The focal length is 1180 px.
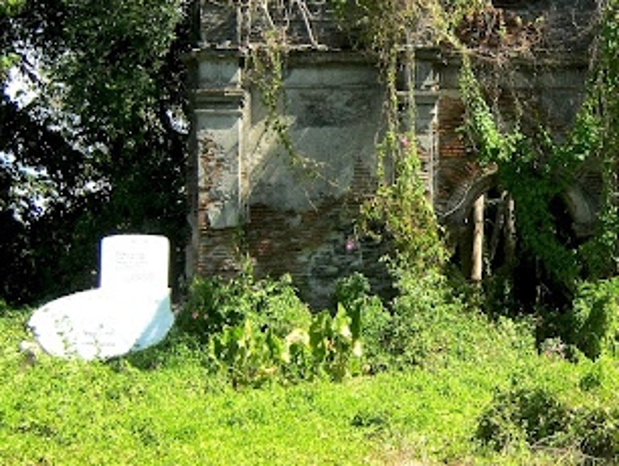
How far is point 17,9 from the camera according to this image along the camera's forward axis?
57.0ft

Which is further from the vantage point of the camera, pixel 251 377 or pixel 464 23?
pixel 464 23

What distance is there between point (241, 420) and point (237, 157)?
524cm

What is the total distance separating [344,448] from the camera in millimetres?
8728

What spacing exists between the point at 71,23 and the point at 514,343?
9116 millimetres

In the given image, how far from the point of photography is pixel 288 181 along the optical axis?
1445cm

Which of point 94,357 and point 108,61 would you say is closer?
point 94,357

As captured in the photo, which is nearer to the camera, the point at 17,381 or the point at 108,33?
the point at 17,381

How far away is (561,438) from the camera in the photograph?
799cm

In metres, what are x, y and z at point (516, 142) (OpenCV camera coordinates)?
(2.50, -1.09, 14.11)

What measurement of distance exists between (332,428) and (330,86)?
6.03 meters

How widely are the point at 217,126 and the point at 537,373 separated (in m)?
6.22

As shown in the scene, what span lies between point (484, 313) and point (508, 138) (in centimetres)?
212

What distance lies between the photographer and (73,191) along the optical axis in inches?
803

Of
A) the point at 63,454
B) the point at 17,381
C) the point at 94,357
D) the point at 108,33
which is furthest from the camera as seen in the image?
the point at 108,33

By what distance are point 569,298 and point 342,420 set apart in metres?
5.57

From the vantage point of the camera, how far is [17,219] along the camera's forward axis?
67.0 feet

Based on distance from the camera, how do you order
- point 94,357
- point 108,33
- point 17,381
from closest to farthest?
1. point 17,381
2. point 94,357
3. point 108,33

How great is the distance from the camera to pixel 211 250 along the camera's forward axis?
47.0 ft

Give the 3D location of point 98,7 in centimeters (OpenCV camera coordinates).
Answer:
(-319, -343, 1826)

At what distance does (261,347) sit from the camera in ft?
39.5

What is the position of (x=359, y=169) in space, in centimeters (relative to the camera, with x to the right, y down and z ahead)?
(60, -77, 1434)

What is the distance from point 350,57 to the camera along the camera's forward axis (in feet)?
46.8
